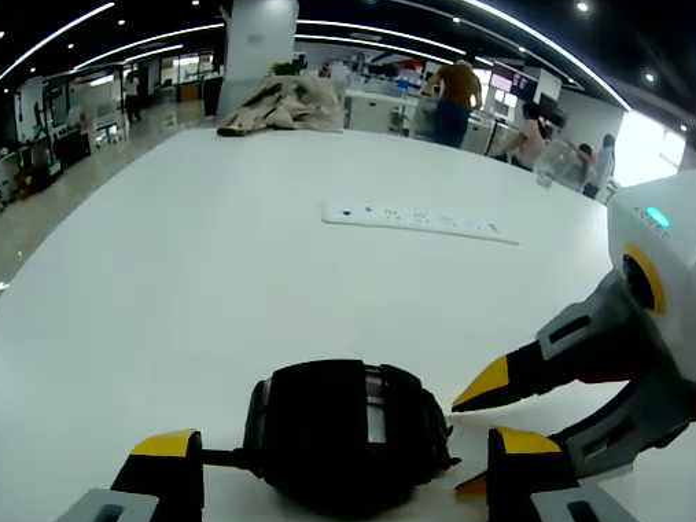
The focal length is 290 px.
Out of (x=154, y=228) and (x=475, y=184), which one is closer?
(x=154, y=228)

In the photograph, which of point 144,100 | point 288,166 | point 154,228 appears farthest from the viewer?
point 144,100

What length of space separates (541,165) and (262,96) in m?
2.901

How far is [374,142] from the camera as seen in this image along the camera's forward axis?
754 millimetres

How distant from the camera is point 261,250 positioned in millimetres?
291

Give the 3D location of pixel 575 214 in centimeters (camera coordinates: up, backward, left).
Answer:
(15.4, -64.7, -65.3)

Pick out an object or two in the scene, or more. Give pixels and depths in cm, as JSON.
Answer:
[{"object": "black tape measure", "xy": [350, 430], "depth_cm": 8.0}]

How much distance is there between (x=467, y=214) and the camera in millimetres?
444

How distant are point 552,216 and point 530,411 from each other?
565 millimetres

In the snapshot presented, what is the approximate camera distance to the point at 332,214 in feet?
1.208

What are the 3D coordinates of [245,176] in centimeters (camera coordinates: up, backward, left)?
(14.3, -45.1, 17.1)

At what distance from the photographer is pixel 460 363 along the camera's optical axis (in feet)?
0.679

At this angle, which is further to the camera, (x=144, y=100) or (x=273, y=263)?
(x=144, y=100)

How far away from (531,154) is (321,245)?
312.1cm

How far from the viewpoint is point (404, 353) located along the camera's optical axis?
0.210 meters

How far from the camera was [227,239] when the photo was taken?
0.985 ft

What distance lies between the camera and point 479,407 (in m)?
0.150

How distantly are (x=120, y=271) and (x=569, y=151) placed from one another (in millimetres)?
3724
